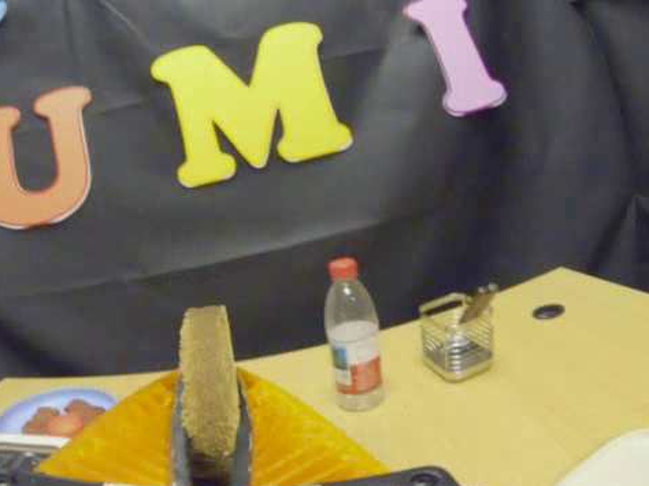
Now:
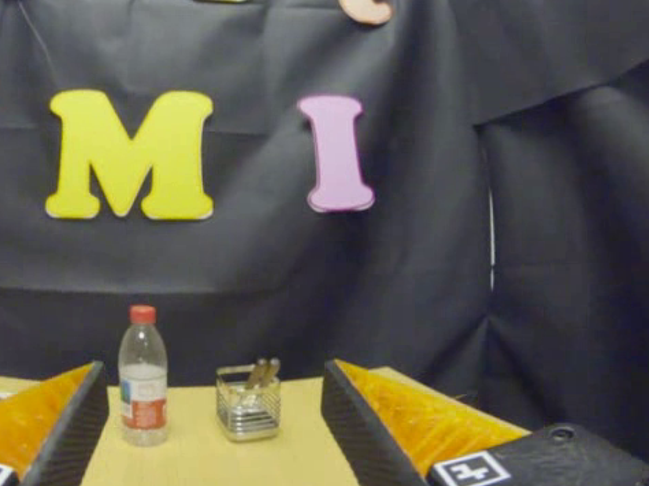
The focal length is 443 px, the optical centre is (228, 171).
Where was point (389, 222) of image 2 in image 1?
[523, 114]
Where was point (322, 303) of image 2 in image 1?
[484, 215]
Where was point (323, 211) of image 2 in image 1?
[461, 114]
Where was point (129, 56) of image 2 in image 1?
[217, 3]
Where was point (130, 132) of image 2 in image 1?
[245, 78]
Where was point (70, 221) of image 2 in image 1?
[208, 186]
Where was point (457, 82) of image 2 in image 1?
out of view
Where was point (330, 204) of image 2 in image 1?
[466, 106]
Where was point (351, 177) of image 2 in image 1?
[478, 74]
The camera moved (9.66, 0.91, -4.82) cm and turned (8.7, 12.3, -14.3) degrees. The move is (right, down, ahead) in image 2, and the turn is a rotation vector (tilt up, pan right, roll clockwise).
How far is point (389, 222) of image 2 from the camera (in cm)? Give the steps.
Match in image 1: (523, 114)
Lens distortion: too large to triangulate
Depth ~ 101.6 cm
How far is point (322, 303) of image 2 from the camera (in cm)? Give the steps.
Match in image 1: (484, 215)
Lens distortion: too large to triangulate
Depth ~ 95.5 cm
